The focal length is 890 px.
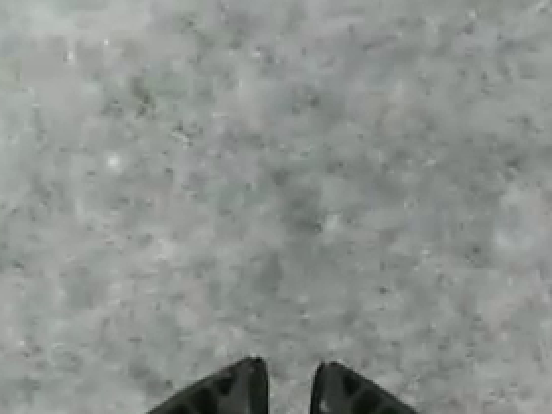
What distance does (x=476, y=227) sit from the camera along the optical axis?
0.159m

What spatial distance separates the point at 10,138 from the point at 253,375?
61 millimetres

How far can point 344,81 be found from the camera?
0.512 ft

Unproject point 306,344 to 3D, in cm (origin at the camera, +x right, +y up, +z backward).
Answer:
(0.5, -2.4, -15.6)

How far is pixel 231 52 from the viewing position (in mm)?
154

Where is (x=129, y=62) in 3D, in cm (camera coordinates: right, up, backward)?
(-2.5, 2.4, -15.3)

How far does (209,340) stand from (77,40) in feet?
0.182

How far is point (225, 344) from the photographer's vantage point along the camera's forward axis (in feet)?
0.508

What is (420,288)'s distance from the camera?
158 millimetres

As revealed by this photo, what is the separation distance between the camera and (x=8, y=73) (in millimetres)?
151

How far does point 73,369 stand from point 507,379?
0.251 feet

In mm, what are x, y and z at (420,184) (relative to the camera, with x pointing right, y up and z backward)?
(26, 4, -158)

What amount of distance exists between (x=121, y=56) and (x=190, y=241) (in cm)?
3.3

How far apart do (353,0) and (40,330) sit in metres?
0.078

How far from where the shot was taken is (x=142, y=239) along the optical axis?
0.504 feet

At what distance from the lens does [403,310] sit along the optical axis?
158 millimetres

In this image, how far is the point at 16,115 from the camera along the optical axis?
0.151 m

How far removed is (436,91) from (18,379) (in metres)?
0.087
